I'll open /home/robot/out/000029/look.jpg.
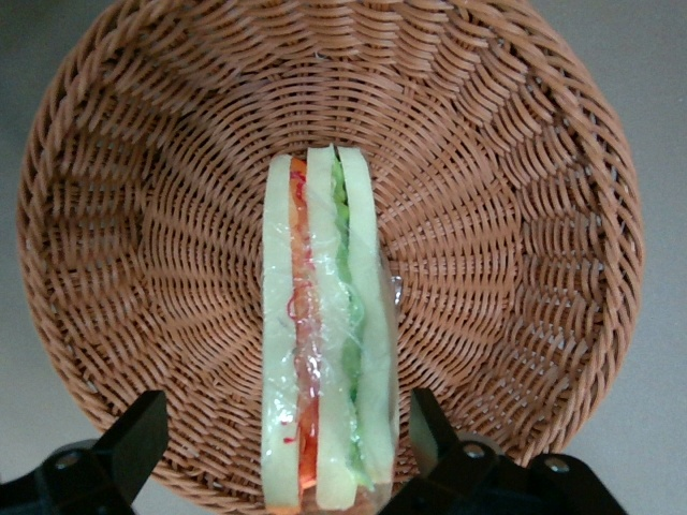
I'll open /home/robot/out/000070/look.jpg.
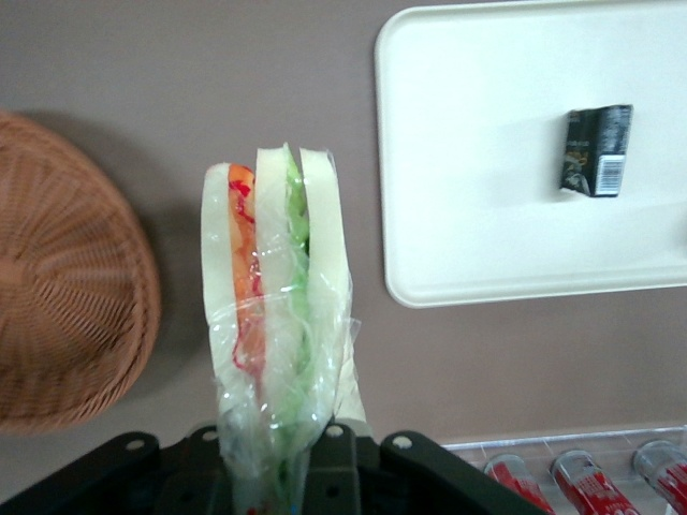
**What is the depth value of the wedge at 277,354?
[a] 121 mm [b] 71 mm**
[a]

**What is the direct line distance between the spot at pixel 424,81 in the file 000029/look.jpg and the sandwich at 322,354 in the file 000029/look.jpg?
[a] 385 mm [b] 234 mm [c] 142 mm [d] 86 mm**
[c]

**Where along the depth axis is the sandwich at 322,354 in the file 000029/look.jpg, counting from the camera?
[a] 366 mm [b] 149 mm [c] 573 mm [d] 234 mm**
[b]

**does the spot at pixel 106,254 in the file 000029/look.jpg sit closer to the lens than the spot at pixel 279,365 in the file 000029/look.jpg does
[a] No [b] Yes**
[a]

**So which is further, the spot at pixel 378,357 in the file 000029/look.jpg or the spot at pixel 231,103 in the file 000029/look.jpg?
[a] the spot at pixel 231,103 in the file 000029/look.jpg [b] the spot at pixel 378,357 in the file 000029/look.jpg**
[a]

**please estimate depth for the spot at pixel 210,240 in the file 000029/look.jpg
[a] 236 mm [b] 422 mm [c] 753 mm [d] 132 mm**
[a]

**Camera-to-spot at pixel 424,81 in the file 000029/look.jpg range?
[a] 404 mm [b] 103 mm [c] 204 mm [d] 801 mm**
[c]

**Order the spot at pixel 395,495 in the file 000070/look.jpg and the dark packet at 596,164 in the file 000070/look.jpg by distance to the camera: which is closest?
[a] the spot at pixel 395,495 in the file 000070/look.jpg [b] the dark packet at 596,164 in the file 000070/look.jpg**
[a]

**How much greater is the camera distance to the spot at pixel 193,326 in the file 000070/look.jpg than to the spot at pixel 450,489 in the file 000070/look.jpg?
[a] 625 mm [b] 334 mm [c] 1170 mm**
[b]

